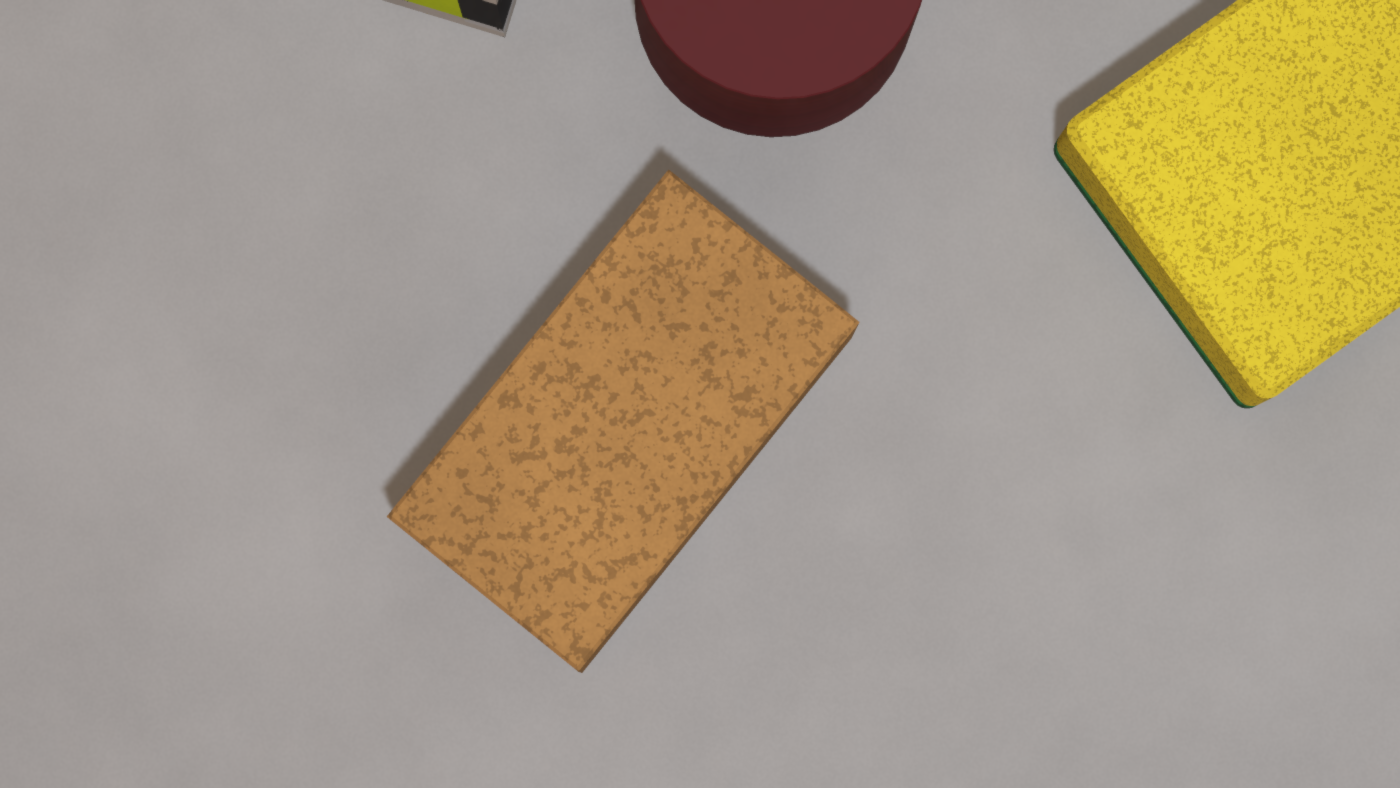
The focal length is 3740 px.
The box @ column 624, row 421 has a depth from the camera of 77.3 centimeters.
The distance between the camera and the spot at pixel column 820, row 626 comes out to 80.6 centimeters.
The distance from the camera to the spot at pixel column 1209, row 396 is 81.1 centimeters.
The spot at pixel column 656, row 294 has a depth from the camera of 77.5 centimeters.
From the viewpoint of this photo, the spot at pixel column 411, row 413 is 80.9 centimeters away.
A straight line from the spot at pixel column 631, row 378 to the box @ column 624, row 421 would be 0.9 centimeters long.
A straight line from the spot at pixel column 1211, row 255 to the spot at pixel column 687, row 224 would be 11.0 centimeters long.
